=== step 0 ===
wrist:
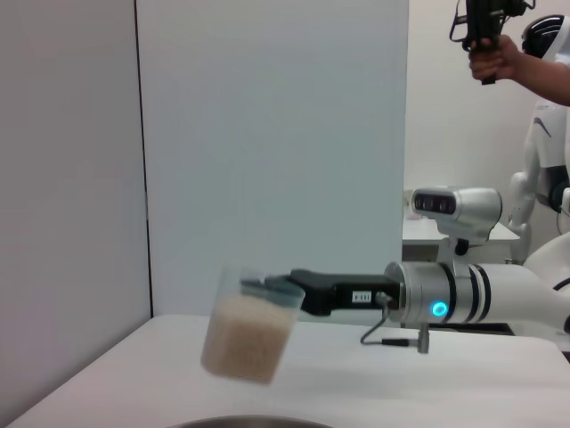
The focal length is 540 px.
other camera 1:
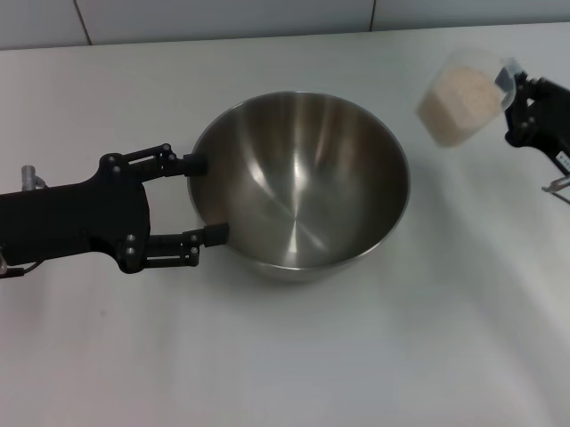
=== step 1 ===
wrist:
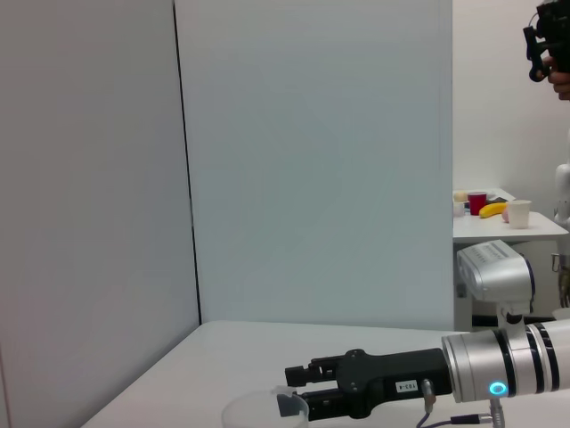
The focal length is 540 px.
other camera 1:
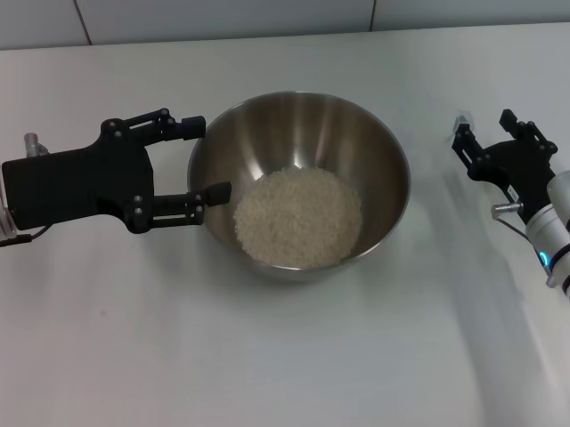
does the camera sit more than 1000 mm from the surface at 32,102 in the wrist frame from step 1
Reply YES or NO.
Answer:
NO.
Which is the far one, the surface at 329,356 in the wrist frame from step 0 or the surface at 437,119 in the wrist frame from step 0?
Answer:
The surface at 437,119 in the wrist frame from step 0.
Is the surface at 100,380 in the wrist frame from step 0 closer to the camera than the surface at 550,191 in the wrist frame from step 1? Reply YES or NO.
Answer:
YES.
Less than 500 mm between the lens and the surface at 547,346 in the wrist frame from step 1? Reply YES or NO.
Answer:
YES.
